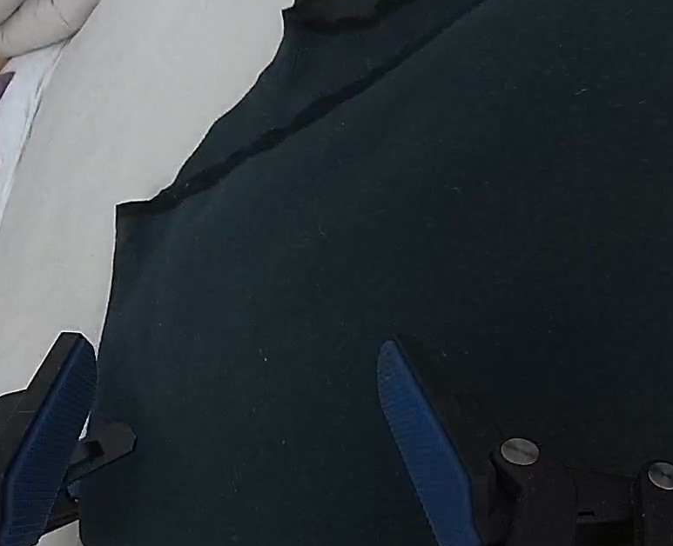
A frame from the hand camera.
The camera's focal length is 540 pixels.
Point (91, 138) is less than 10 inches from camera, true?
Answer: No.
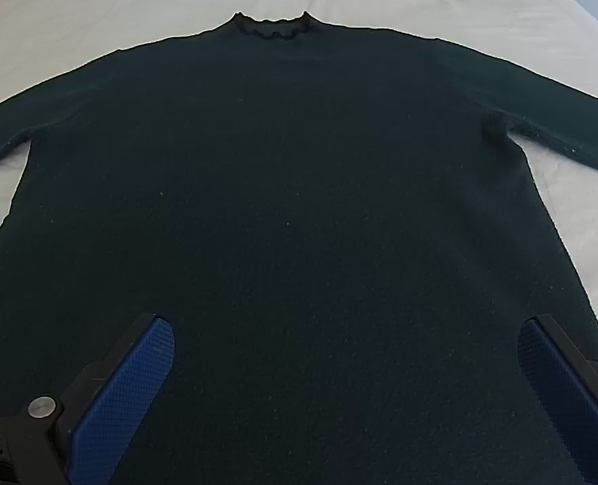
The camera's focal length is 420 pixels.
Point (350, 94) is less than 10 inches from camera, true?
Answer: No.
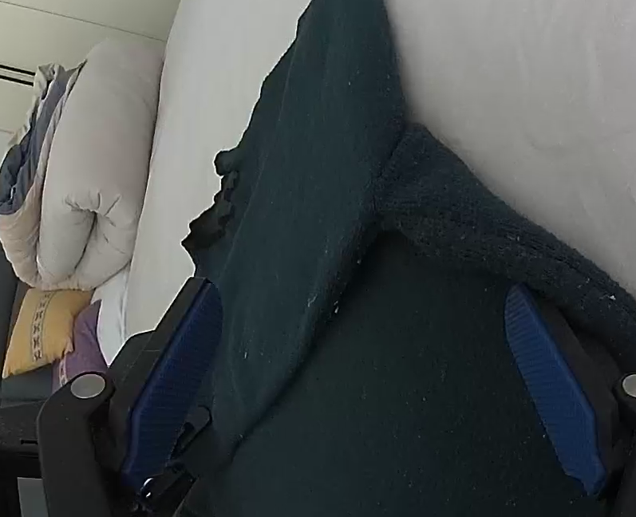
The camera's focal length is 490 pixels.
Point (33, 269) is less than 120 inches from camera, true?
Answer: Yes.
